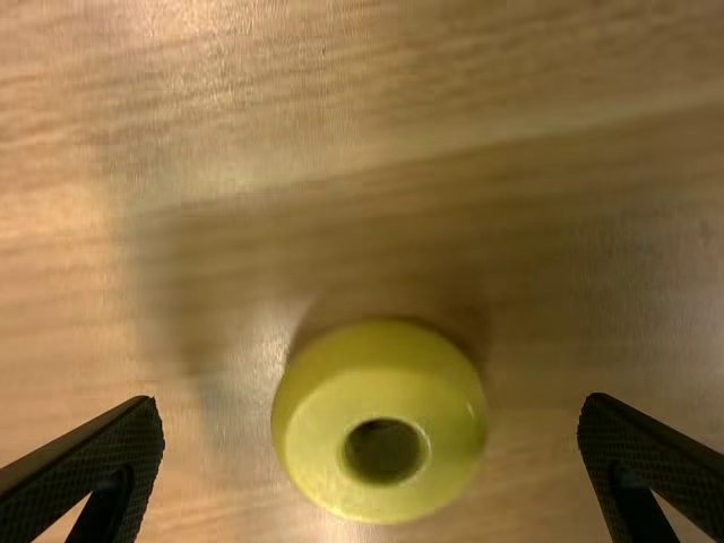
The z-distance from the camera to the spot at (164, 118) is 86mm.
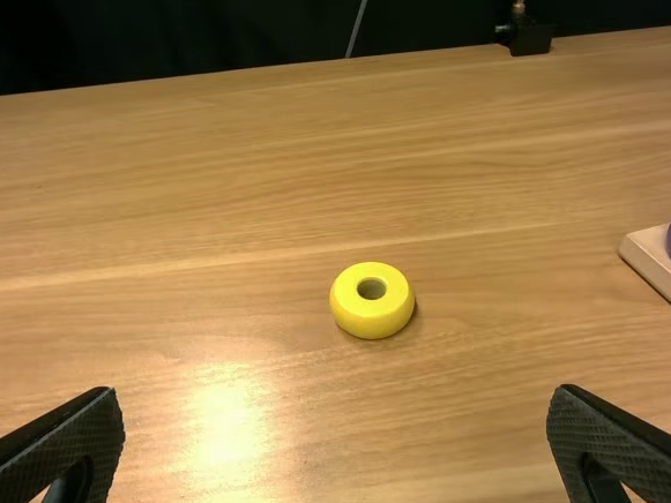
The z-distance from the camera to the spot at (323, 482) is 199mm.
